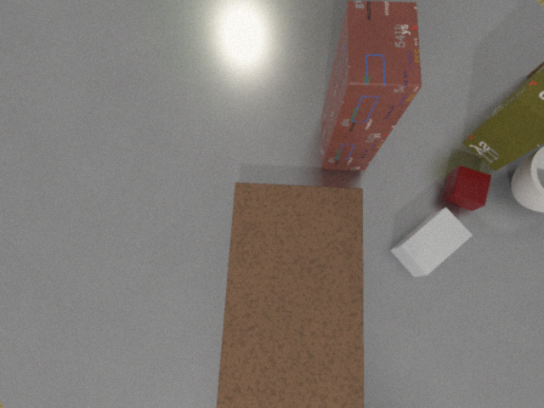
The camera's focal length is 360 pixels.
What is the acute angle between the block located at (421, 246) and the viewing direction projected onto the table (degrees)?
56 deg

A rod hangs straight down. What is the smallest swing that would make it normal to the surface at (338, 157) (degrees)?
90 deg

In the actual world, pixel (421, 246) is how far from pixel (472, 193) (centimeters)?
7.0cm

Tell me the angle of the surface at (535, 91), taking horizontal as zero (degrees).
0 deg

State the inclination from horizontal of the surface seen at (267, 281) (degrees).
0 deg

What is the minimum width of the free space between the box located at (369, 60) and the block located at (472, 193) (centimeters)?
7.5cm

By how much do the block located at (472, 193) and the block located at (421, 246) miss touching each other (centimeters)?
1.6cm

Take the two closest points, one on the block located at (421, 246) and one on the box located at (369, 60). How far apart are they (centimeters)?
7.0cm

